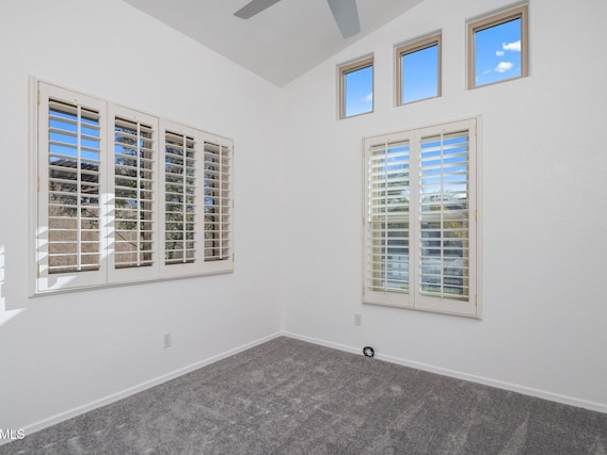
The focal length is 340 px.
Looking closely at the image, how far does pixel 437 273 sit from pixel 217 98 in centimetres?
266

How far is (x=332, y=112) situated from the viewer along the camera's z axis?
12.4ft

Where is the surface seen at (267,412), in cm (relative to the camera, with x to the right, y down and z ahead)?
(-25, 128, 235)

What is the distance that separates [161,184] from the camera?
2753 mm

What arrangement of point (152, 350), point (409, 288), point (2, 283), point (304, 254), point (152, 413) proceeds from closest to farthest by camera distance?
1. point (2, 283)
2. point (152, 413)
3. point (152, 350)
4. point (409, 288)
5. point (304, 254)

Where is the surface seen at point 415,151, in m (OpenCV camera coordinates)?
(1.03, -0.70, 3.19)

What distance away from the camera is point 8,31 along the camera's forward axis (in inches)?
77.5

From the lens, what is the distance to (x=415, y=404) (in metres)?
2.51

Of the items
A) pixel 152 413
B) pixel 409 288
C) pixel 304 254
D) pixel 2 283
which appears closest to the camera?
pixel 2 283

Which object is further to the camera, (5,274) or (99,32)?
(99,32)

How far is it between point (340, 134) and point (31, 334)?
10.3ft

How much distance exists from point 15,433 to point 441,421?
2.64 meters

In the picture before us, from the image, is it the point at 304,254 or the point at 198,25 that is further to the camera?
the point at 304,254

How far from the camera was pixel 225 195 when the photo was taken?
3.41 m

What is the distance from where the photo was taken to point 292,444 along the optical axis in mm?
2009

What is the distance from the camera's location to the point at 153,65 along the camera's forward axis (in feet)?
8.99

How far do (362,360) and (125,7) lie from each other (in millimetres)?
3615

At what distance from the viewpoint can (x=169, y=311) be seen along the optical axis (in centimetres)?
285

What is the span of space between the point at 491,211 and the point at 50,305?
10.9ft

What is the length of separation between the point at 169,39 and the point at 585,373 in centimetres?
413

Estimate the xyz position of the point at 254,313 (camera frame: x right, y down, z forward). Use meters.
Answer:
(-0.55, 0.96, 3.75)

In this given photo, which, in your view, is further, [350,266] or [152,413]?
[350,266]

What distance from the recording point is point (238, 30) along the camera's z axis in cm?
307
